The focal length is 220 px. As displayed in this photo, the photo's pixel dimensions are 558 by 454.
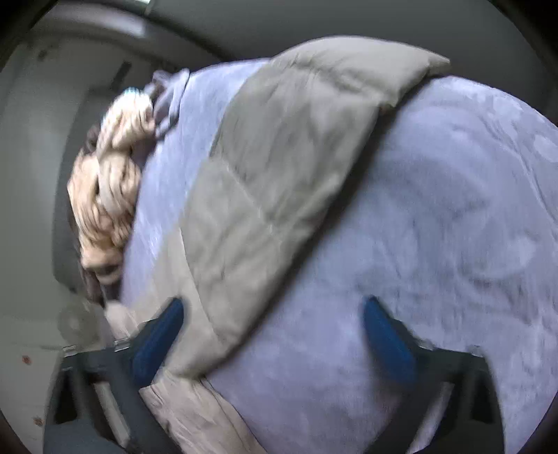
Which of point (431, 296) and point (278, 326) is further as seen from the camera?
point (278, 326)

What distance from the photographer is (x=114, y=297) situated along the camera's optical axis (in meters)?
0.61

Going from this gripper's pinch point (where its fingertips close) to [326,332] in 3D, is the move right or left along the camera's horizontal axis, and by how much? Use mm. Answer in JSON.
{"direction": "right", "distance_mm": 28}

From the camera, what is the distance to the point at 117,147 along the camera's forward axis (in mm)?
377

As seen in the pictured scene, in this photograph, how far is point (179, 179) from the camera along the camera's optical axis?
249 mm

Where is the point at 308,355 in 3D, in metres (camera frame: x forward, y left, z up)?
(0.115, -0.021, -0.071)

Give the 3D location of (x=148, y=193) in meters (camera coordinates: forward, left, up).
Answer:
(0.348, 0.234, 0.083)

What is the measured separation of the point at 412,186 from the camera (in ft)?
0.28

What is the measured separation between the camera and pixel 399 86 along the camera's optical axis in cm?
7.9

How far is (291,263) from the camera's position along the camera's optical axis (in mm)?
126

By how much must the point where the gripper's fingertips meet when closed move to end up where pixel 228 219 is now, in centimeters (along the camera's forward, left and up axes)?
(3.2, 3.5, 5.1)

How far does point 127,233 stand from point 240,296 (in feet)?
1.73

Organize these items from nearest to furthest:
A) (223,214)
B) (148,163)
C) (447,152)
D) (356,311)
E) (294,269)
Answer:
(447,152) → (356,311) → (294,269) → (223,214) → (148,163)

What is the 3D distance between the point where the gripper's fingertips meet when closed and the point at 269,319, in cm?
1.9

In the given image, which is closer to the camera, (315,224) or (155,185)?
(315,224)

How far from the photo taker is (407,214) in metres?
0.09

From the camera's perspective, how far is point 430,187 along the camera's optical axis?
0.08 meters

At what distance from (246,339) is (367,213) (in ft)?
0.40

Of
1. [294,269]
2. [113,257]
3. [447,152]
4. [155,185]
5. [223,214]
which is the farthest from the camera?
[113,257]

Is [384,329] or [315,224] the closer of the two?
[384,329]

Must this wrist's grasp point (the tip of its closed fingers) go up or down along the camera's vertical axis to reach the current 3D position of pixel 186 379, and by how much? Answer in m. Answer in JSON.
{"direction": "down", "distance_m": 0.125}

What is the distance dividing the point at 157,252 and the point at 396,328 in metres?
0.30

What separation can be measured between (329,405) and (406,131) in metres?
0.16

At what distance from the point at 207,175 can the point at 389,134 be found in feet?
0.52

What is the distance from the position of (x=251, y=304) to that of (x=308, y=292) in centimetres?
4.4

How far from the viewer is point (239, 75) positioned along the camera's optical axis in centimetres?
18.2

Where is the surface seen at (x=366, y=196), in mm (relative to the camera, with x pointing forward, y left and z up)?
(101, -47, 21)
